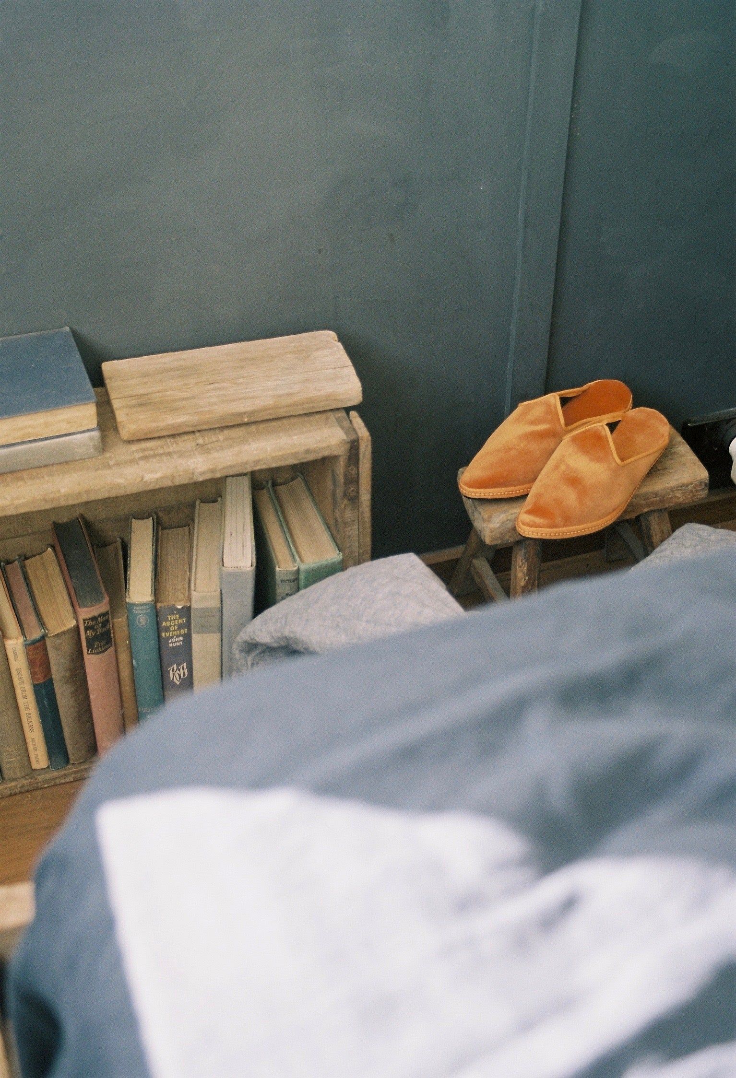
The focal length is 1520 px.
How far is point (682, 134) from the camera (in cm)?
158.7
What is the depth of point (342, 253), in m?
1.529
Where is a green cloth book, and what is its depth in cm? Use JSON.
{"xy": [143, 615], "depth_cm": 148.3}
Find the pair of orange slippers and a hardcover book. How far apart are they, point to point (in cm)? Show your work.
Pair of orange slippers: pixel (569, 458), depth ≈ 154.3 cm
Hardcover book: pixel (91, 629), depth ≈ 147.0 cm
Difference in the image plane ≈ 50.1 cm
Depth difference = 154.3 − 147.0 = 7.3 cm
Distance = √(difference in the image plane² + depth difference²) = √(50.1² + 7.3²) = 50.6 cm
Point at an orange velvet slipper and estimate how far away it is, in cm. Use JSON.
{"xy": [540, 437], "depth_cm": 156.4}
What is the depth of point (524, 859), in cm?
96.4
